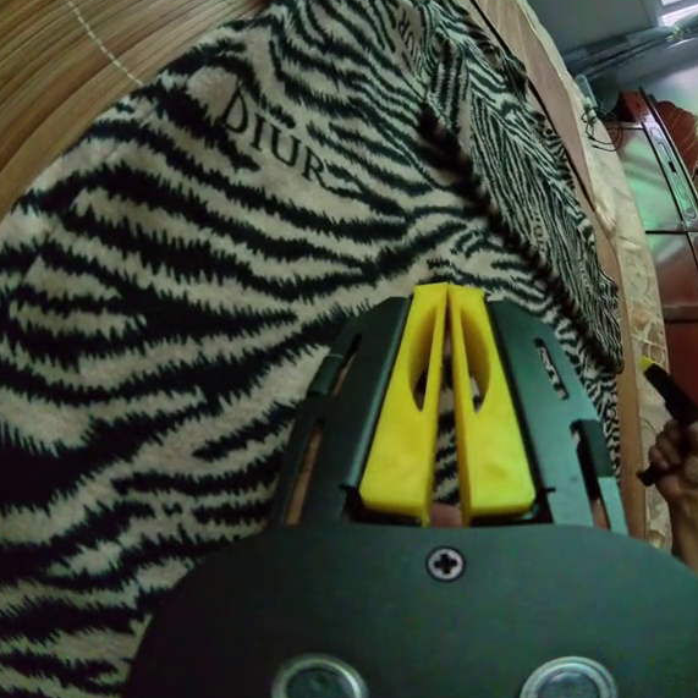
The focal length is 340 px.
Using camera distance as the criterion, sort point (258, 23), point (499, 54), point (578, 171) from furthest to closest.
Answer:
point (578, 171)
point (499, 54)
point (258, 23)

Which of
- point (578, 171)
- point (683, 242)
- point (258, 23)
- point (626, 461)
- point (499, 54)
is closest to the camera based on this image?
point (258, 23)

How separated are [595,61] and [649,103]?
0.686 m

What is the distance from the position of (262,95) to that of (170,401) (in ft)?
0.489

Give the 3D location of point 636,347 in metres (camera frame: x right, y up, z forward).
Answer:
(0.953, -0.029, 0.892)

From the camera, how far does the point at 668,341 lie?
0.949m

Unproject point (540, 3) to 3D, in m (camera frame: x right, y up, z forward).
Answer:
(1.207, 2.510, 1.384)

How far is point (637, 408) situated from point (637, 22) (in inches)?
118.71

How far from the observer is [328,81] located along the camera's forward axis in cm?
18.0

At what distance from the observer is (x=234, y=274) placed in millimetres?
152

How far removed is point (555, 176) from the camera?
1.742ft

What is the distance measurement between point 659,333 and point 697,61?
2839 mm

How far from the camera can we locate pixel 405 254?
8.84 inches

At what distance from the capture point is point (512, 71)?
1.389 feet

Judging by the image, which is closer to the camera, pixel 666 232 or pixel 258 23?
pixel 258 23

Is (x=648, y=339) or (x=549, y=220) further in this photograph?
(x=648, y=339)

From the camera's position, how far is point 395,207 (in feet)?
0.736

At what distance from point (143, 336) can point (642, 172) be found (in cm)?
217.8

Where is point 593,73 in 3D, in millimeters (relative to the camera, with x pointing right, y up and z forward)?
(1831, 2203, 1676)

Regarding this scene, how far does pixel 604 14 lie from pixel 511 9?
189.4 cm

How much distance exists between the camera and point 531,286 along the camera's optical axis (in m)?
0.350

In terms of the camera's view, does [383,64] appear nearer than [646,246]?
Yes

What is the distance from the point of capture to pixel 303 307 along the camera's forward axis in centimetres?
17.3
